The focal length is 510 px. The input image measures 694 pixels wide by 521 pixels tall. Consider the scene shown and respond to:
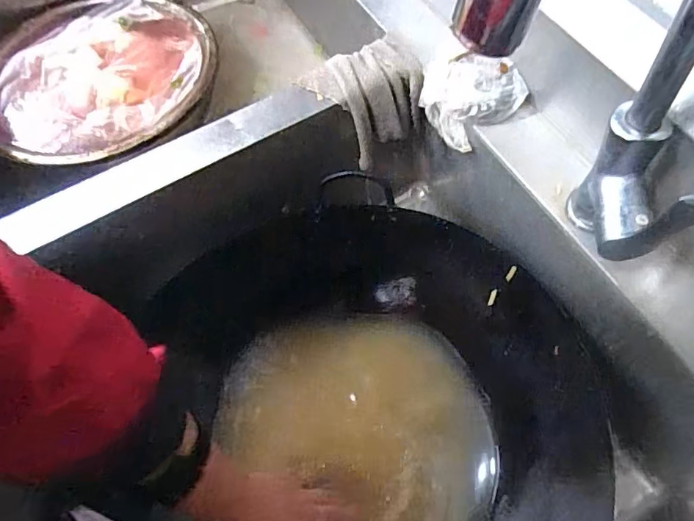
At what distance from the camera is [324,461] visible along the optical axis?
0.61 meters

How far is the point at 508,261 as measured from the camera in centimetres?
56.1

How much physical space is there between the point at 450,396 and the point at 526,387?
9.1 centimetres

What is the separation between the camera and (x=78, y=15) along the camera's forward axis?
2.954ft

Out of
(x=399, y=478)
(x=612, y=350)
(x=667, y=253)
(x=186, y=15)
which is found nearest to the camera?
(x=667, y=253)

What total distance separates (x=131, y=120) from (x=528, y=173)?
57.0cm

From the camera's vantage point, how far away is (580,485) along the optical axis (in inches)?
18.77

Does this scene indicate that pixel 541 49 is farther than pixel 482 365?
No

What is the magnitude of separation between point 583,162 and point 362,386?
36.0 centimetres

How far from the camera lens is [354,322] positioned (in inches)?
25.23

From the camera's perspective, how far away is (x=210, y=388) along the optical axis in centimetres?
63.3

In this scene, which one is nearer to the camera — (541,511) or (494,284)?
(541,511)

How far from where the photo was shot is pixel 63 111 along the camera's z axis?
803 mm

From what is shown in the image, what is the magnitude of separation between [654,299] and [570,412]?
0.474 ft

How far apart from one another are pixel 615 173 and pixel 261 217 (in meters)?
0.39

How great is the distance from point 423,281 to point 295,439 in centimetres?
23.2

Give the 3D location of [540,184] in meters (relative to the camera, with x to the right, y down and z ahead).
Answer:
(0.193, -0.075, 0.478)

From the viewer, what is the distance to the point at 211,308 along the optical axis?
0.63 metres

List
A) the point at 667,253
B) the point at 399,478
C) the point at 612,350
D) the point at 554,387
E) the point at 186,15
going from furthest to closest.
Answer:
1. the point at 186,15
2. the point at 399,478
3. the point at 554,387
4. the point at 612,350
5. the point at 667,253

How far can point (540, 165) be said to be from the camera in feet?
1.60

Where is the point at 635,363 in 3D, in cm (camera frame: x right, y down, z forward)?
(28.1, 10.0, 46.8)

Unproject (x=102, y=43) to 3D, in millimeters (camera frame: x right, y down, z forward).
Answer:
(-378, -347, 857)

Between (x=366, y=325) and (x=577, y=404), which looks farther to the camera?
(x=366, y=325)
